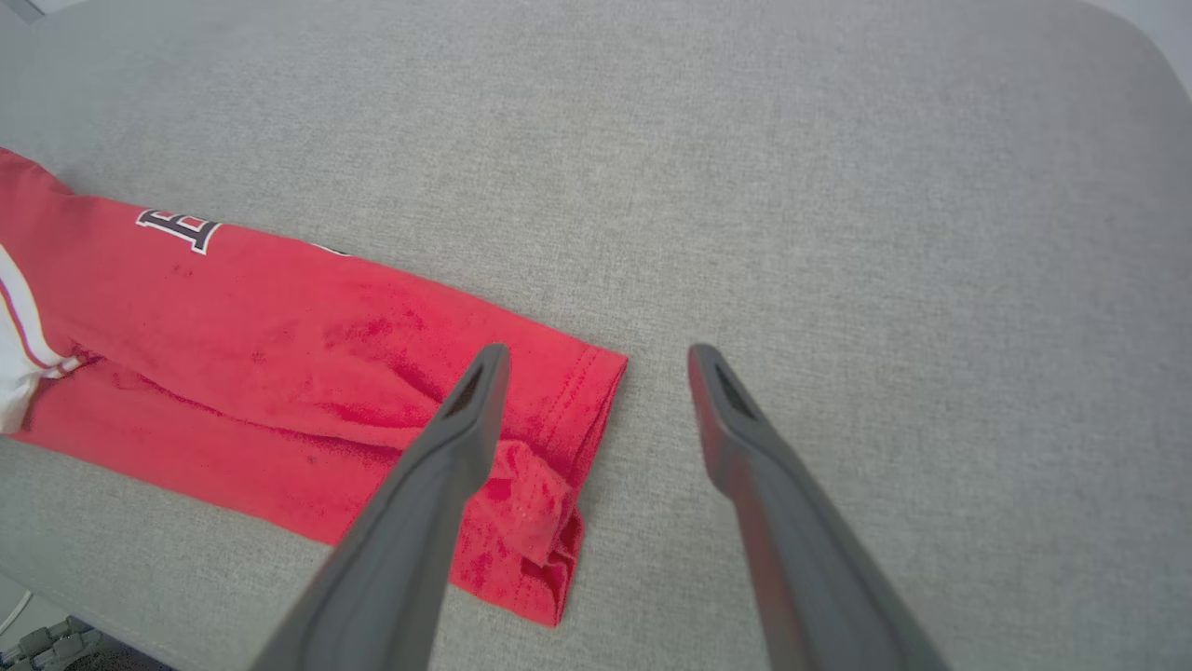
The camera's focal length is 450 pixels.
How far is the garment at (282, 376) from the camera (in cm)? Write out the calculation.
True span ≈ 13.0 cm
Edge pixels: (236, 510), (327, 249)
Span in the image = √((327 - 236)² + (510 - 249)²) = 276 px
Depth = focal length × true span / span in the image = 450 × 13.0 / 276 = 21.2 cm
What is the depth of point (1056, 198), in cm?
21.7
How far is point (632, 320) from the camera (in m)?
0.210
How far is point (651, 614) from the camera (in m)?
0.175
